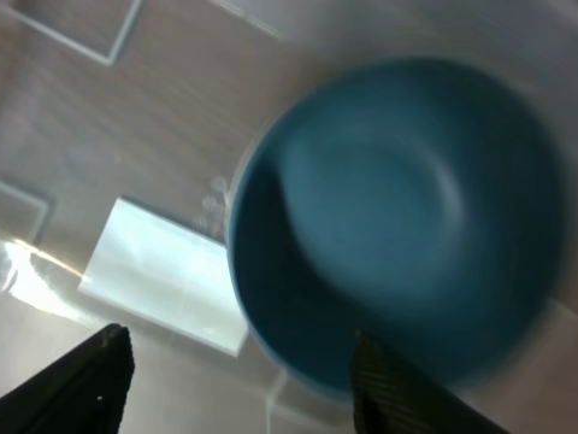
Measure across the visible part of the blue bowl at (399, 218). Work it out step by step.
Physical size ≈ 18.1 cm
Opposite edges: (228, 243), (567, 207)
Size in the image = sqrt((567 - 228)^2 + (243 - 207)^2) = 341 px
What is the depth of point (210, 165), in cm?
27.1
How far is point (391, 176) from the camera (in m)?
0.24
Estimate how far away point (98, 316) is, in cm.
28.6
